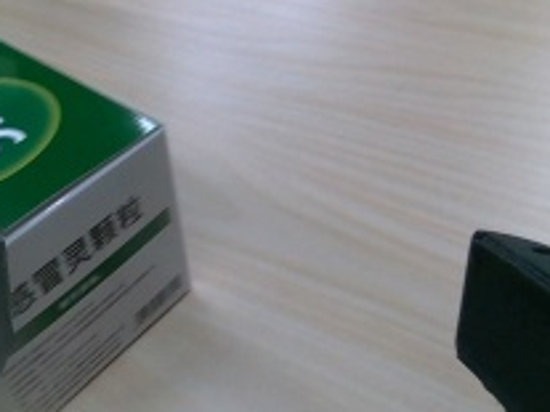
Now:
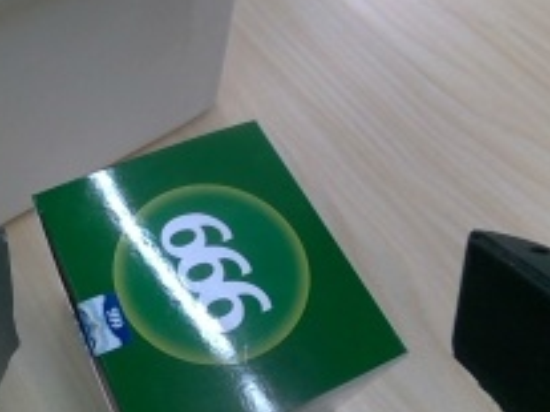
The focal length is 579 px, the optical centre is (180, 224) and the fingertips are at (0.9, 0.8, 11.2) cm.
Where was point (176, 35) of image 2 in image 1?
out of view
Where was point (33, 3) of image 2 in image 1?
out of view
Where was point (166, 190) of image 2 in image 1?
out of view
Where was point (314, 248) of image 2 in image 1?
[63, 92]
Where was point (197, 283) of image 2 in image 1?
out of view
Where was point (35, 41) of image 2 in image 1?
out of view
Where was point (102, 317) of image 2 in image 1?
out of view
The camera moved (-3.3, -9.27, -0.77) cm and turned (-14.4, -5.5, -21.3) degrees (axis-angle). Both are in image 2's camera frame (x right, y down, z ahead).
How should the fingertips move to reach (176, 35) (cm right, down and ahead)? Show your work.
Same point in image 1: out of view, so can't triangulate
Depth by eye ~ 21.2 cm
Right of the camera = (x - centre x) * depth / focal length = (176 - 180) * 21.2 / 579 = -0.1 cm
Down from the camera = (y - centre y) * depth / focal length = (35 - 224) * 21.2 / 579 = -6.9 cm
From the fingertips = (right, down, depth) - fingertips = (-0.1, -6.9, 21.2) - (0.9, 0.8, 11.2) = (-1.0, -7.7, 10.0) cm
Between the fingers? no
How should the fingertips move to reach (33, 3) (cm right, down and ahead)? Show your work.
Same point in image 1: out of view, so can't triangulate
Depth by eye ~ 16.0 cm
Right of the camera = (x - centre x) * depth / focal length = (33 - 180) * 16.0 / 579 = -4.1 cm
Down from the camera = (y - centre y) * depth / focal length = (3 - 224) * 16.0 / 579 = -6.1 cm
From the fingertips = (right, down, depth) - fingertips = (-4.1, -6.1, 16.0) - (0.9, 0.8, 11.2) = (-5.0, -6.9, 4.8) cm
Between the fingers? no
